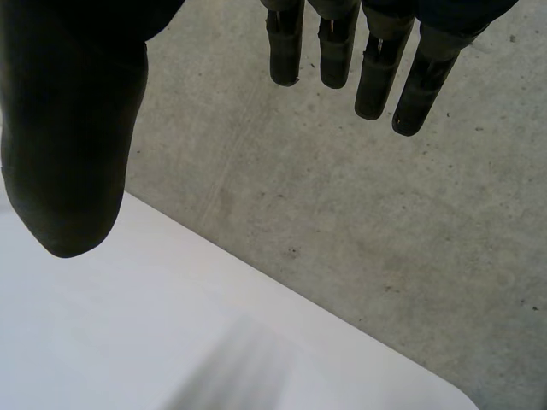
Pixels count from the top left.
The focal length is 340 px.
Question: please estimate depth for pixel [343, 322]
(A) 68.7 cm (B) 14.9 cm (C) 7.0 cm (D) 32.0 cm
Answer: (A)

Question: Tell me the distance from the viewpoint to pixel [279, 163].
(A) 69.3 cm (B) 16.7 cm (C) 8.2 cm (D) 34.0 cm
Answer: (A)

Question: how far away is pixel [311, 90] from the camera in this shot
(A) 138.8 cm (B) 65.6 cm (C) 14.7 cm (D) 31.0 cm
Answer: (B)

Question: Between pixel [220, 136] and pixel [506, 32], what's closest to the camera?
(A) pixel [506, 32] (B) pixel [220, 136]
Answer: (A)

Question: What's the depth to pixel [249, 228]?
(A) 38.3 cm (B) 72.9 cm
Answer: (B)

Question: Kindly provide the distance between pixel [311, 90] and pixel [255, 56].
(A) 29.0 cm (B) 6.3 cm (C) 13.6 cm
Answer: (C)

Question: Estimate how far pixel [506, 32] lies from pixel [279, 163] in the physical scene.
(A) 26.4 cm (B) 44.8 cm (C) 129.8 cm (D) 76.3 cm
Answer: (B)

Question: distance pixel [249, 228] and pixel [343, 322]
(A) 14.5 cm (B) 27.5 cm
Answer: (B)

